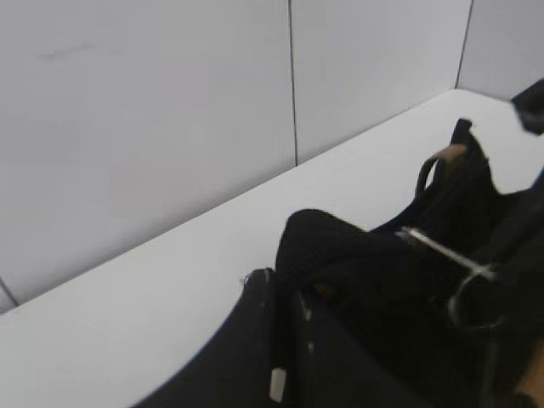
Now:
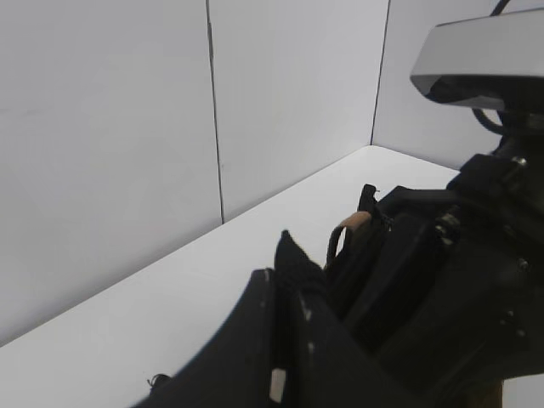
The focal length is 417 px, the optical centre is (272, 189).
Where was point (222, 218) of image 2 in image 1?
[295, 159]
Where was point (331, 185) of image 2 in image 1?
[411, 130]
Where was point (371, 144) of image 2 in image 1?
[456, 87]
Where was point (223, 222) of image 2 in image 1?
[296, 164]
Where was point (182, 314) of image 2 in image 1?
[254, 251]
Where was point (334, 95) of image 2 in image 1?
[420, 29]
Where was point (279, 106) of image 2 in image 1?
[359, 41]
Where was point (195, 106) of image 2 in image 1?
[271, 40]
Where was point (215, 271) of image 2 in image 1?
[287, 213]
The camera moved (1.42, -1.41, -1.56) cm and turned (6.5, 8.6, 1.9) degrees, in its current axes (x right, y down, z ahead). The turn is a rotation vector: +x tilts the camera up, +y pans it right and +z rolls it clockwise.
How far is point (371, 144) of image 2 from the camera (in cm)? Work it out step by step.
Match in image 1: (456, 87)
Lens distortion: small
Corrected for the turn = (456, 87) rotated by (-6.5, -8.6, -1.9) degrees = (380, 135)
Disparity in x = 380 − 371 = 9 px, too small to triangulate
Depth ≈ 88.8 cm
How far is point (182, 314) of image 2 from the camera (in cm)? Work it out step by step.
Match in image 1: (254, 251)
Lens distortion: small
Corrected for the turn = (254, 251) rotated by (-6.5, -8.6, -1.9) degrees = (192, 304)
Disparity in x = 192 − 182 = 10 px
Pixels from centre = 192 − 272 = -80 px
Depth = (focal length × move right − pixels from centre × move ahead) ÷ disparity = (417 × 1.42 − (-80) × (-1.56)) ÷ 10 = (592.14 − 124.8) ÷ 10 = 467.34 ÷ 10 = 46.7 cm
